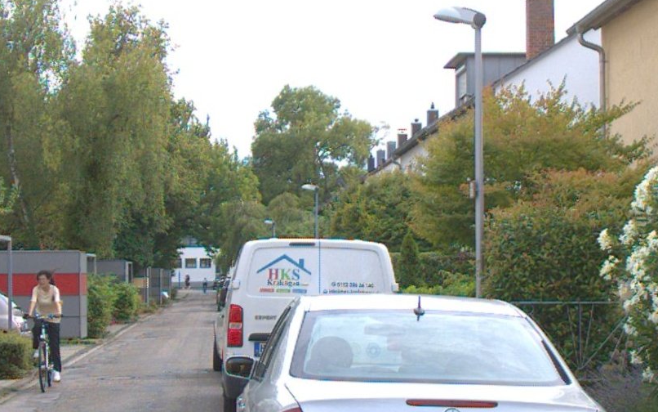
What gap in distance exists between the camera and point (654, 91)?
72.3ft

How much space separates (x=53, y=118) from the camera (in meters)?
47.3

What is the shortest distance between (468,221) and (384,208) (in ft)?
52.8

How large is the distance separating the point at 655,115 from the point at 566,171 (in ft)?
16.2

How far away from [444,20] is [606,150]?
4.96m

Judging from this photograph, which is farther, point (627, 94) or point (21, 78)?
point (21, 78)

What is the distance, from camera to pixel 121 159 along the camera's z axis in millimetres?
48320

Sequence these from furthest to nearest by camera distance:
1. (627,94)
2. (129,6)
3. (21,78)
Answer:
(129,6)
(21,78)
(627,94)

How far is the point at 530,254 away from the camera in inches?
598

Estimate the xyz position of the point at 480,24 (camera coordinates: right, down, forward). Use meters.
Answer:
(1.82, -2.08, 16.03)

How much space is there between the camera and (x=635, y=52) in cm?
2296

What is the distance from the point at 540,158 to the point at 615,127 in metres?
5.77

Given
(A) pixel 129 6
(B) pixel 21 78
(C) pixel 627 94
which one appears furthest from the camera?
(A) pixel 129 6

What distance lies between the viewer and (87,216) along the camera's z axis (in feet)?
166

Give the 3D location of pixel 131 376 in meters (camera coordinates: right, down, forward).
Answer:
(-3.28, 2.69, 21.71)

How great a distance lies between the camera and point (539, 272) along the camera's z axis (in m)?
15.2

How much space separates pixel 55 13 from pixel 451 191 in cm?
3222

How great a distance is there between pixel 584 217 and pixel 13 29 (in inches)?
1462

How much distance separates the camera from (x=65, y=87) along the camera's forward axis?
47.5m

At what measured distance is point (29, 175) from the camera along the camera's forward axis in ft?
163

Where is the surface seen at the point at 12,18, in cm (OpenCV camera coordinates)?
(-1190, -671, 4949)

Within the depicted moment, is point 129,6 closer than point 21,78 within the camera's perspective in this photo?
No
